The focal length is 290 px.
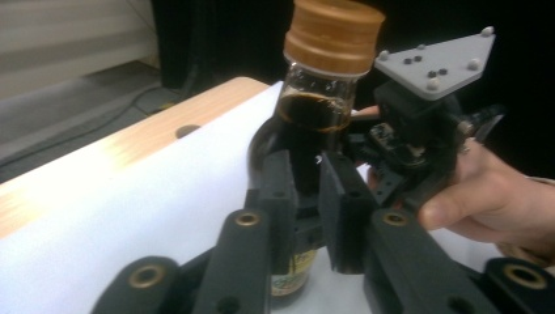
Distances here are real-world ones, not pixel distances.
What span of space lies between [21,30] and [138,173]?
4.039 ft

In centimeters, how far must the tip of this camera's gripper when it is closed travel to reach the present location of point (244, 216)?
4.7

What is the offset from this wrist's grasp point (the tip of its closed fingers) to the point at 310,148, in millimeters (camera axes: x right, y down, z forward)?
(7, -12, 27)

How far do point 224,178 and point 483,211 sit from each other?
27.6 cm

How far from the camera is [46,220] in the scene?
284 millimetres

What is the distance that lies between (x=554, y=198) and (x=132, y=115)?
5.726ft

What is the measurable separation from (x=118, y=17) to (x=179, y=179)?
1457 mm

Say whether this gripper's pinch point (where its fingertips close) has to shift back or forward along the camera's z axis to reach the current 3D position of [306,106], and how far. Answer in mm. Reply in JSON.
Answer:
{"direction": "forward", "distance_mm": 20}

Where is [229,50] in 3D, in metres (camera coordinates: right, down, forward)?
(-0.221, -0.493, 1.307)

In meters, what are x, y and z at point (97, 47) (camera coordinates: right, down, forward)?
(-0.887, -0.540, 1.388)

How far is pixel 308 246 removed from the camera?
16.4 centimetres

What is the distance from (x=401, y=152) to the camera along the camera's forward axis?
182 mm

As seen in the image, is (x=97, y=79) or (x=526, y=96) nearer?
(x=526, y=96)

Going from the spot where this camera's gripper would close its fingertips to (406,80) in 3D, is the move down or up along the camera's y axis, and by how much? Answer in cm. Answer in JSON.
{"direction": "up", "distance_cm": 5.0}

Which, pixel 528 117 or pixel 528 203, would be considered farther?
pixel 528 117

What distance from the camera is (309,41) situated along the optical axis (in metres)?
0.118

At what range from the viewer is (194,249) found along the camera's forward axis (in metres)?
0.286

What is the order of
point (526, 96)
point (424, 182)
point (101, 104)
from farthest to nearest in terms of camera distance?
point (101, 104) → point (526, 96) → point (424, 182)

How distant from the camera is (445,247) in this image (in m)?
0.333

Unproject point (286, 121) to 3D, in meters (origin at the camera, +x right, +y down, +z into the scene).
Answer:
(0.004, -0.018, 0.143)

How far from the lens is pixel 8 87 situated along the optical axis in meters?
1.135

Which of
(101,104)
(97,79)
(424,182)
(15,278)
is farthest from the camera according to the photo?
(97,79)

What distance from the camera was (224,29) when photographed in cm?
125.3

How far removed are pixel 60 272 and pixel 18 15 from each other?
1.318 metres

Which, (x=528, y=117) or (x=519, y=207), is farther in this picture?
(x=528, y=117)

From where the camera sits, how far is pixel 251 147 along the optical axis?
0.166m
